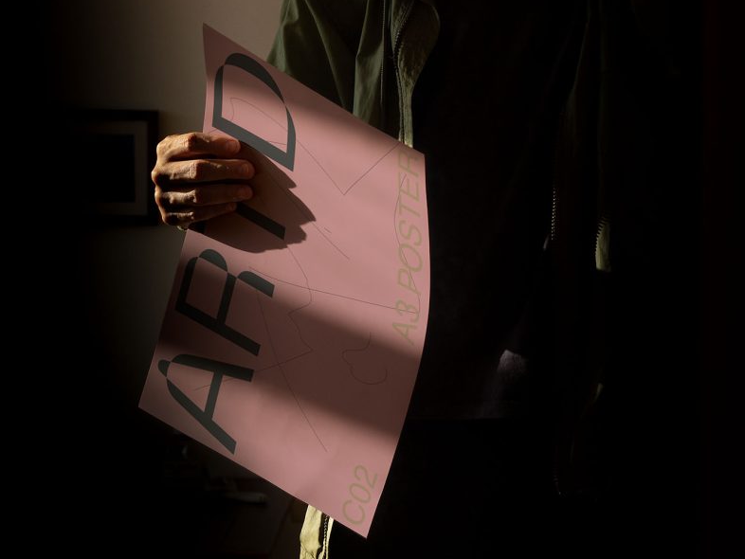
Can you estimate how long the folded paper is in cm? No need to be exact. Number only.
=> 43
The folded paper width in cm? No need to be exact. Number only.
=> 26
